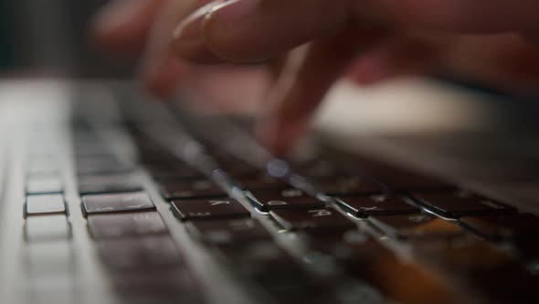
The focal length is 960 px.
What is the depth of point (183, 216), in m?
0.141
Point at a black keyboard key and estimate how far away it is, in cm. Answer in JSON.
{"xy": [459, 204], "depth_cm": 15.1}
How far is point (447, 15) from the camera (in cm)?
16.6
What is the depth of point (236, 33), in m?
0.157
